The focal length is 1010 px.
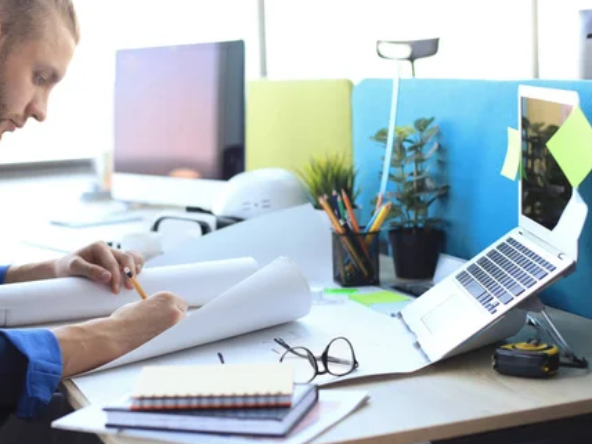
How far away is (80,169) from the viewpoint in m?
3.66

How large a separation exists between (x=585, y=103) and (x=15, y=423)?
3.20 feet

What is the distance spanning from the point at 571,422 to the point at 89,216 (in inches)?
77.6

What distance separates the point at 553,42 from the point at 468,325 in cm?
409

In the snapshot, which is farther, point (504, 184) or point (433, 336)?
point (504, 184)

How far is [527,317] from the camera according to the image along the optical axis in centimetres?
146

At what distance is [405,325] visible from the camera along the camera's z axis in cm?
152

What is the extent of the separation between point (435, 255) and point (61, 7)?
84 centimetres

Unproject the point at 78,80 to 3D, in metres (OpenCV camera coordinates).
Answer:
(-0.80, -0.52, 3.66)

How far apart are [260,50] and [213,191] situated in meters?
1.91

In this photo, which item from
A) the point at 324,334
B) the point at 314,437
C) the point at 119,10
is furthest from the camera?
the point at 119,10

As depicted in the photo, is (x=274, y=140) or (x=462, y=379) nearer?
(x=462, y=379)

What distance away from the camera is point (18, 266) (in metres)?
1.77

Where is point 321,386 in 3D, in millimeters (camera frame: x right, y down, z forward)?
(31, 197, 1204)

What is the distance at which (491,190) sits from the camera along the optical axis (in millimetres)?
1752

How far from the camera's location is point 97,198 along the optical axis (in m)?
3.27

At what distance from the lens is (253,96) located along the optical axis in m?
2.68

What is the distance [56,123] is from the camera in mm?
3697

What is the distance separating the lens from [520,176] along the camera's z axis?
1.53 meters

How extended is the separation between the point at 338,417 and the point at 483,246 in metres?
0.79

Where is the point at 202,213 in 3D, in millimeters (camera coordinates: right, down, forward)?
(-230, -20, 2469)

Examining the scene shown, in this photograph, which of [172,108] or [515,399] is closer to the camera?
[515,399]

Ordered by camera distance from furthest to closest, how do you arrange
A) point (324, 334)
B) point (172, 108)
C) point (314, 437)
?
1. point (172, 108)
2. point (324, 334)
3. point (314, 437)
